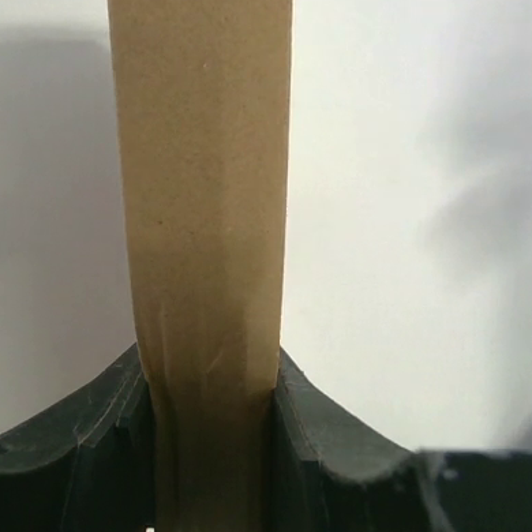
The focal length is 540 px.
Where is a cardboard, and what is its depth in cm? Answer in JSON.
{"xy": [199, 25], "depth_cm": 8.1}
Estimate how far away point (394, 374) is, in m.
0.430
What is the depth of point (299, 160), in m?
0.306
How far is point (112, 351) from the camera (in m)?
0.249
